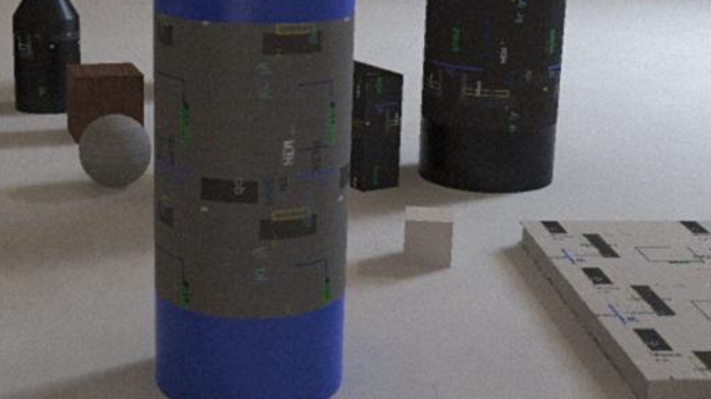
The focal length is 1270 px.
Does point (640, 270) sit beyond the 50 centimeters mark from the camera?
Yes.
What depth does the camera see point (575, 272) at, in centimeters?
Approximately 61.9 centimeters.
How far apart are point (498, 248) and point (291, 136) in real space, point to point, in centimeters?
Approximately 25.9 centimeters.
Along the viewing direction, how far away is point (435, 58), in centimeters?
Approximately 79.2 centimeters.
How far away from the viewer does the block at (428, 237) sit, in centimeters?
Approximately 65.2 centimeters.
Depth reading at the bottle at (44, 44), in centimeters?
Approximately 94.7 centimeters.
